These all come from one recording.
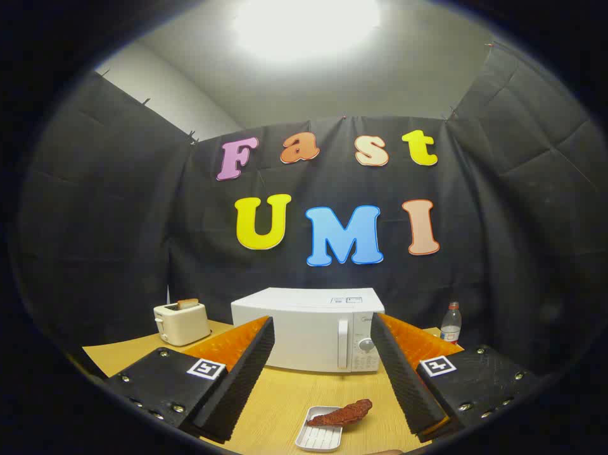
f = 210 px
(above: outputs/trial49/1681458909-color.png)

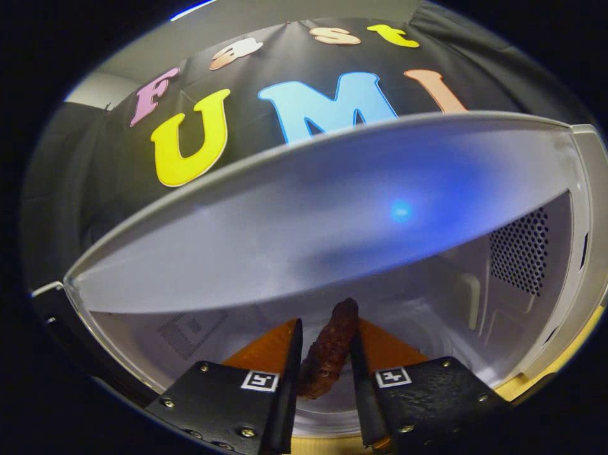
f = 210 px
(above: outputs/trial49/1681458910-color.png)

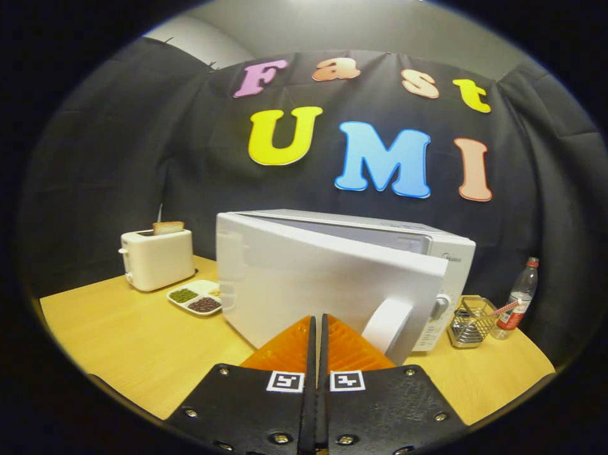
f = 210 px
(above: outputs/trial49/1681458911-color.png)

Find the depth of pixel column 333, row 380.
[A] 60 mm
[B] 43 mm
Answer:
A
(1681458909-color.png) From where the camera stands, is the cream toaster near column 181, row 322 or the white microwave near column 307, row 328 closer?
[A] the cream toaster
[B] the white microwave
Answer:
B
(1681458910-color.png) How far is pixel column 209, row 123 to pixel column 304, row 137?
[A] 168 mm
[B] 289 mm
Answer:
B
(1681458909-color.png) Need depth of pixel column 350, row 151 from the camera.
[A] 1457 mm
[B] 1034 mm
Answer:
B
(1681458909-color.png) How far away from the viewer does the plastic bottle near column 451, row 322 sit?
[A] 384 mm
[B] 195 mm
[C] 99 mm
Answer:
A
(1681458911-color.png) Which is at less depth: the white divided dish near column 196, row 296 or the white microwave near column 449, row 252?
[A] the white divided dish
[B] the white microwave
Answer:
B
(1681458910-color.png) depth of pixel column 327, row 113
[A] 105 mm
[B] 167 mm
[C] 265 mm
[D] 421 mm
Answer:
D
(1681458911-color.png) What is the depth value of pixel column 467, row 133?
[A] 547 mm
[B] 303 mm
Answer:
A
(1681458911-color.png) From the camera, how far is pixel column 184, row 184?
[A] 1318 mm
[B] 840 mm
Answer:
B
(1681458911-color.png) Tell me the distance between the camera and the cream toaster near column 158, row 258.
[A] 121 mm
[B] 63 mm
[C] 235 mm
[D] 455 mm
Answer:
D
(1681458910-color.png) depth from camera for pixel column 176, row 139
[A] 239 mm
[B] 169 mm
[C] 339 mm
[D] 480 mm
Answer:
D
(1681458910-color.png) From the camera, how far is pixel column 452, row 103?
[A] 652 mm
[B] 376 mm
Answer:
B
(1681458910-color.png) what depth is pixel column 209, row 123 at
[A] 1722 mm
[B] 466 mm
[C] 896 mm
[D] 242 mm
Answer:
B
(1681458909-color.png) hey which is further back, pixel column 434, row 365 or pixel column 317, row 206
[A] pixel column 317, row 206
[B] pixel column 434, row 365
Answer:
A
